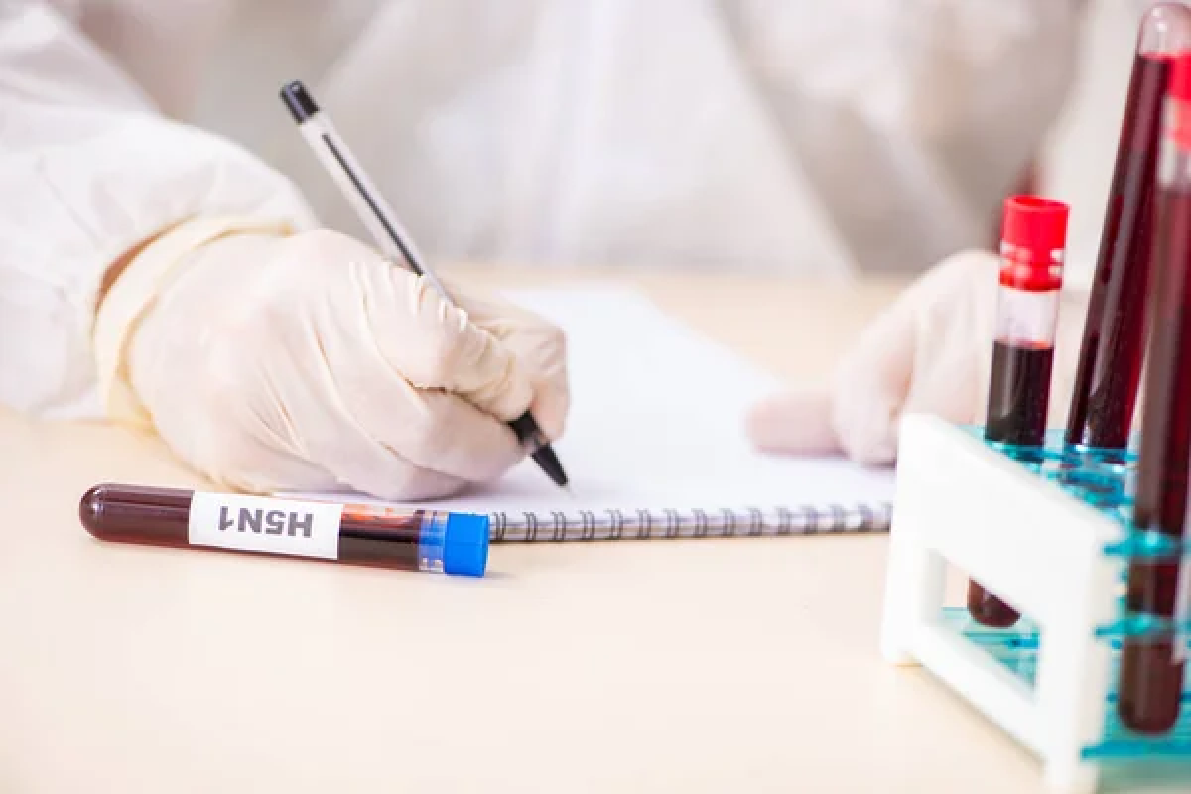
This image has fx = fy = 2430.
Does the red tube cap seen at x=1033, y=243 measure wider than 2.7 centimeters across? (Y/N) N.
Estimate which is larger: the black pen seen at x=394, y=237 or the test tube with blood seen at x=1023, y=346. The black pen.
how long is the red tube cap seen at x=1033, y=243 actually, not in the image
In centimetres, please. No need to be exact. About 2 centimeters.
the black pen seen at x=394, y=237 vs the test tube with blood seen at x=1023, y=346, which is further away The black pen.
For a 3.4 centimeters opening, is the test tube with blood seen at x=1023, y=346 narrow enough? (Y/N) Y.
